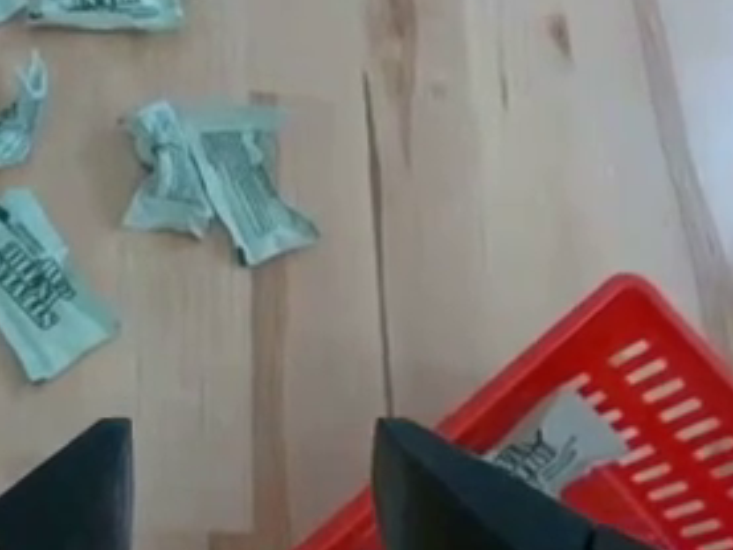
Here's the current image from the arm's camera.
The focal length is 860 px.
Estimate the camera's range to pixel x=9, y=239. Report lengths in millimetres. Just the number.
Answer:
256
Estimate the camera's range to pixel x=123, y=474. Report lengths in millimetres. Just the number.
Answer:
86
Pixel x=387, y=313 — depth in millimetres? Just the number.
Answer:
293
depth from camera for pixel x=707, y=194
Report lengths in millimetres. Just the number.
Answer:
360
